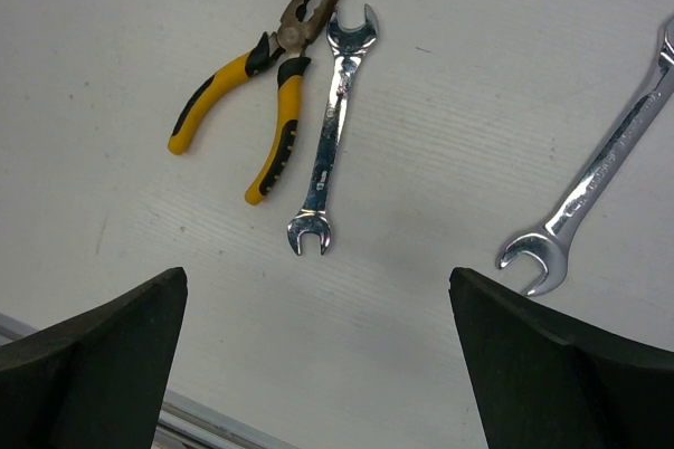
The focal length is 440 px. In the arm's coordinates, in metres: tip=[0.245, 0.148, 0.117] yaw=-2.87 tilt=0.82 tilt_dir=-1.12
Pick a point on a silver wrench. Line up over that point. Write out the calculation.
Silver wrench: pixel (332, 129)
Going straight down, the gripper lands at: (357, 241)
Error right in the image ≈ -0.016 m
Error up in the image ≈ 0.071 m
Image right, in the arm's axes = (cos(yaw), sin(yaw)) = (cos(-2.87), sin(-2.87)) = (-0.963, -0.268)
Image up, in the arm's axes = (-sin(yaw), cos(yaw)) = (0.268, -0.963)
Move = error right × image right + error up × image up = -0.016 × (-0.963, -0.268) + 0.071 × (0.268, -0.963) = (0.034, -0.064) m
Goal = tip + move = (0.245, 0.148) + (0.034, -0.064) = (0.279, 0.084) m
Length of the move = √(0.034² + (-0.064)²) = 0.072 m
Lined up before moving (within 0.02 m)? 0.072 ≥ 0.02, so no
